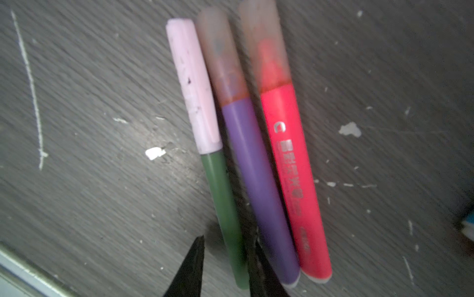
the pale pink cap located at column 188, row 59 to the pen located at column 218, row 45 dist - 14 mm
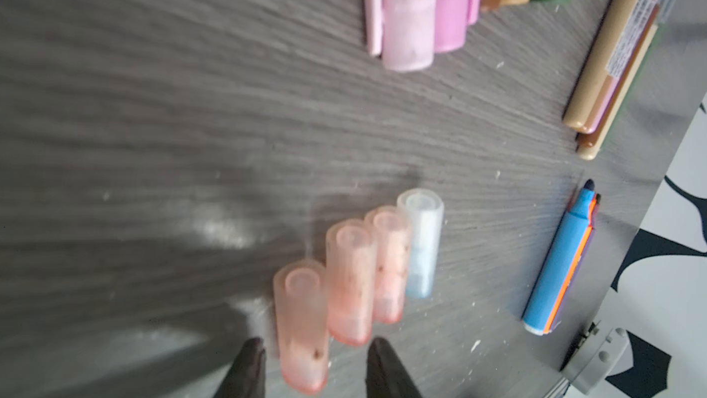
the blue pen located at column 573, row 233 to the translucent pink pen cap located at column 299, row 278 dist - 250 mm
